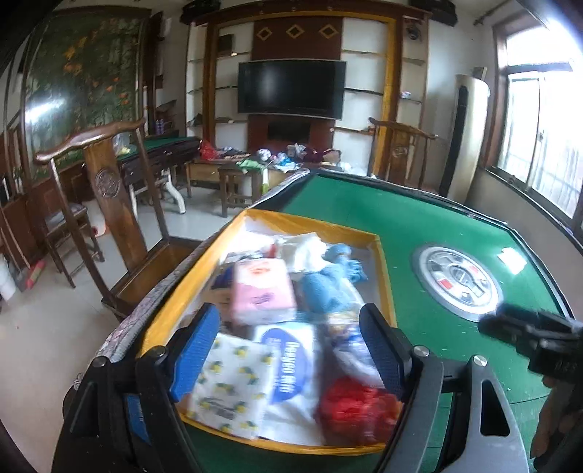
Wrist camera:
If the image is rotated 180 degrees, which side of the pink tissue pack at (x=263, y=291) does the round grey dial hub end up on: right or left? -> left
Would nudging the lemon-print pack at (x=230, y=385) rightward in the camera's view give it more room from the round grey dial hub? -> no
If the robot must leave behind whichever item appears nearer the bottom of the photo, which of the lemon-print pack at (x=230, y=385) or the round grey dial hub does it take? -> the round grey dial hub
